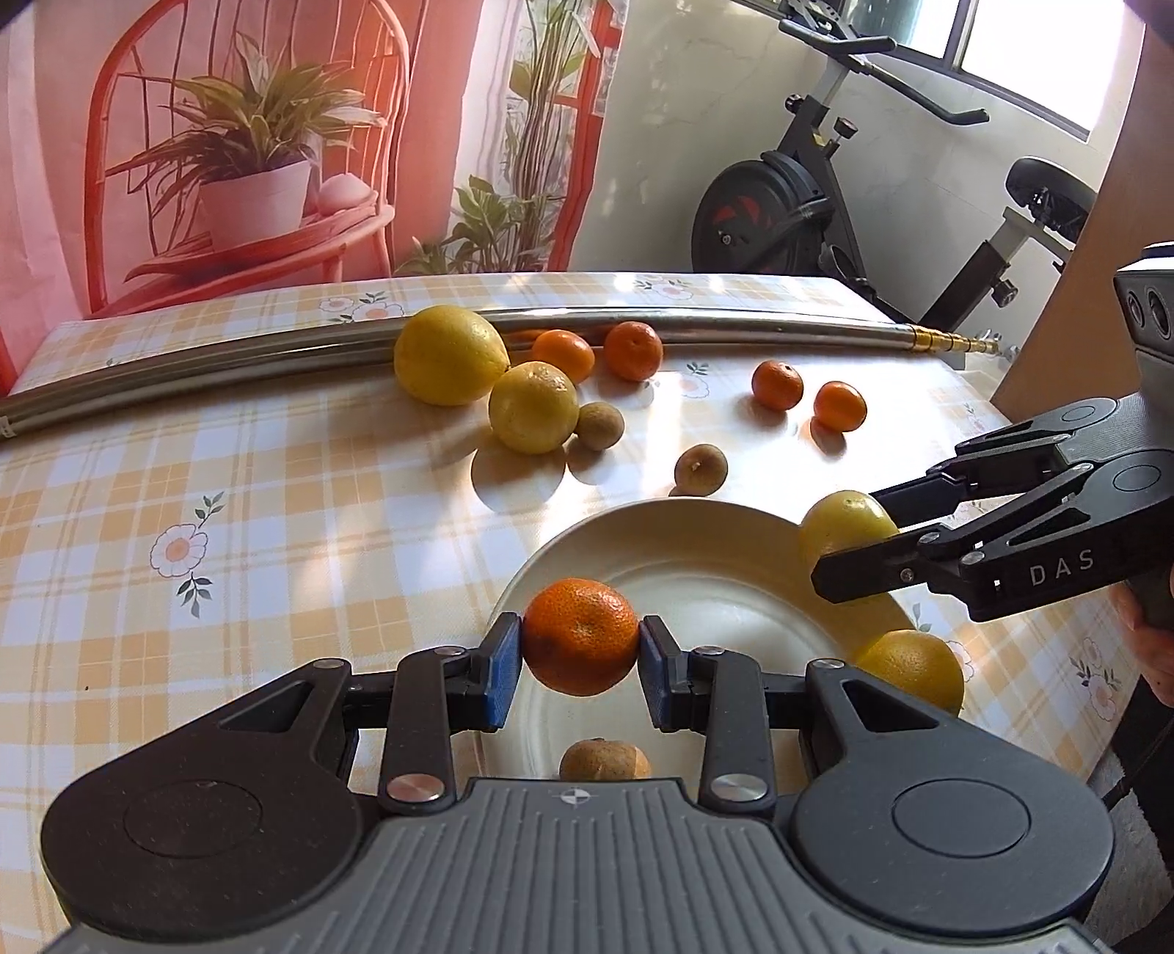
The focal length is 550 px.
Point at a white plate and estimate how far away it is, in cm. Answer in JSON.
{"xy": [704, 528], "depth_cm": 24.4}
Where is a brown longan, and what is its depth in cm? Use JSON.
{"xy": [604, 759], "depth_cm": 15.7}
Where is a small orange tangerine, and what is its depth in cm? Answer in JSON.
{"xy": [580, 634], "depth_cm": 14.0}
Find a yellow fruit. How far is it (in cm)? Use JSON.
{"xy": [913, 665], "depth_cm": 16.7}
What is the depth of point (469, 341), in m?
0.273
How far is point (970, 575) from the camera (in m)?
0.120
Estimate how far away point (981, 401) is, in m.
0.478
